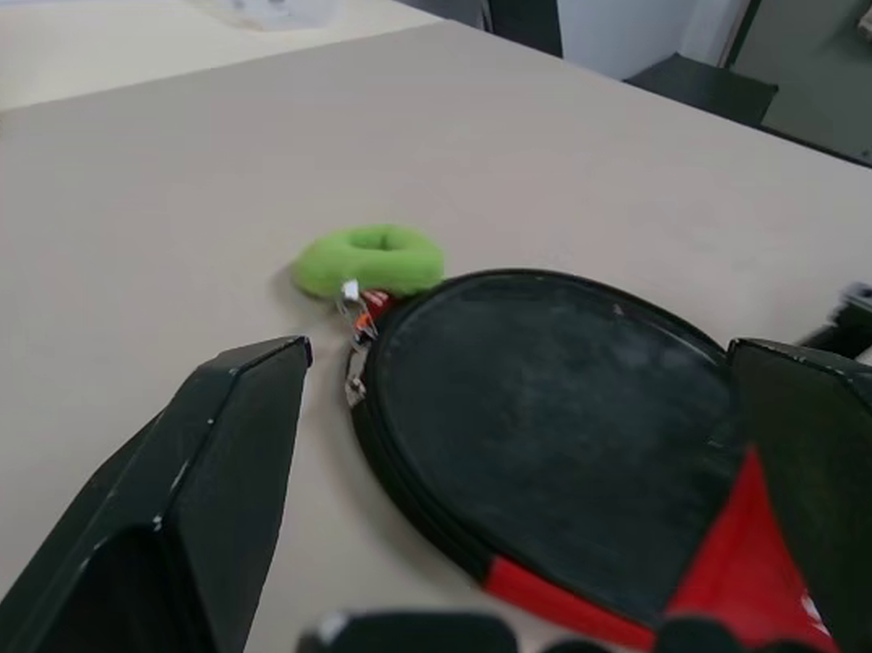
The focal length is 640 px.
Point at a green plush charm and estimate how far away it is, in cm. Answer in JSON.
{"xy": [393, 260], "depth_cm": 29.6}
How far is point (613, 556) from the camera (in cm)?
21.1
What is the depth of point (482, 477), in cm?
22.9
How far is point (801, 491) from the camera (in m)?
0.082
